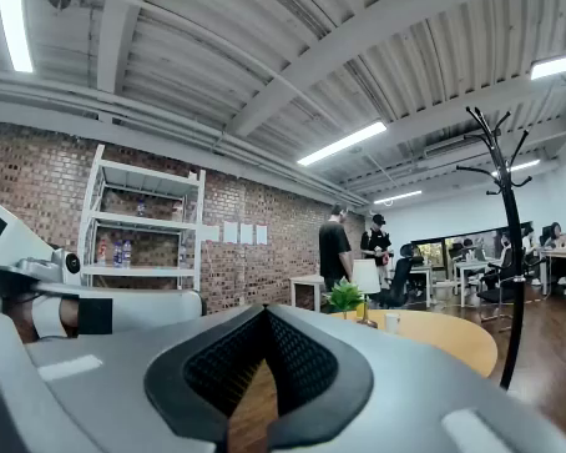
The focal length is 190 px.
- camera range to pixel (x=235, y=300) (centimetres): 258.5
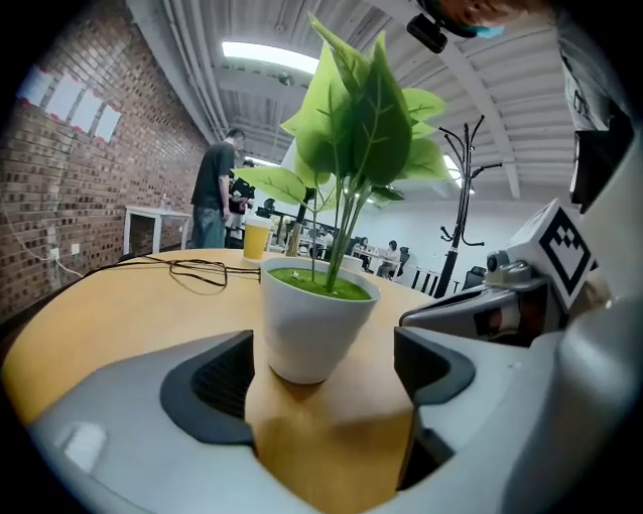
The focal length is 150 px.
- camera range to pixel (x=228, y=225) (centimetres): 197.7
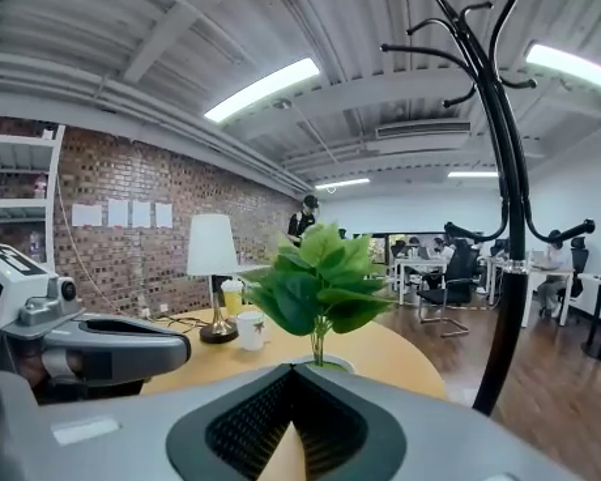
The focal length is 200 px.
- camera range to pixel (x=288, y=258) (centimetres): 22.9
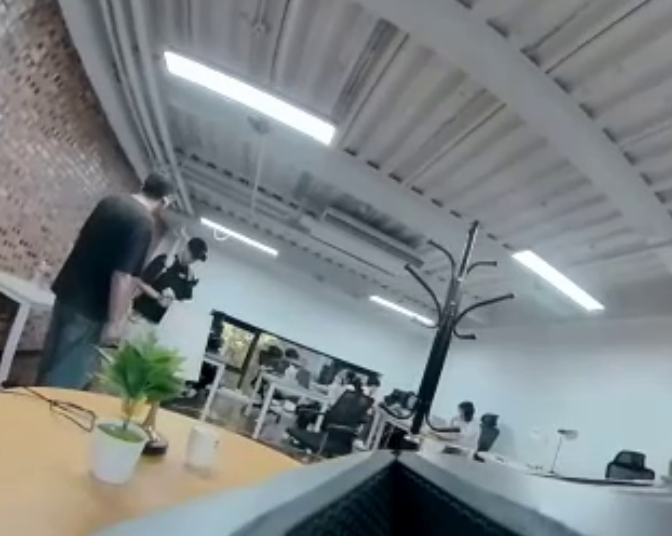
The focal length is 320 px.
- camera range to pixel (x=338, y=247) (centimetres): 438.2
